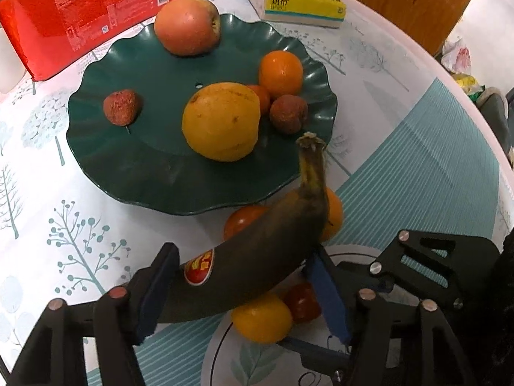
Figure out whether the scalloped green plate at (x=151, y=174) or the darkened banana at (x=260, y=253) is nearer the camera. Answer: It's the darkened banana.
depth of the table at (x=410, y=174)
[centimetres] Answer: 19 cm, roughly.
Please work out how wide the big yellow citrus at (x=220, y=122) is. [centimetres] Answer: The big yellow citrus at (x=220, y=122): about 5 cm.
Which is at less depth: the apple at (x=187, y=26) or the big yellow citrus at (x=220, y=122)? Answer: Pretty sure it's the big yellow citrus.
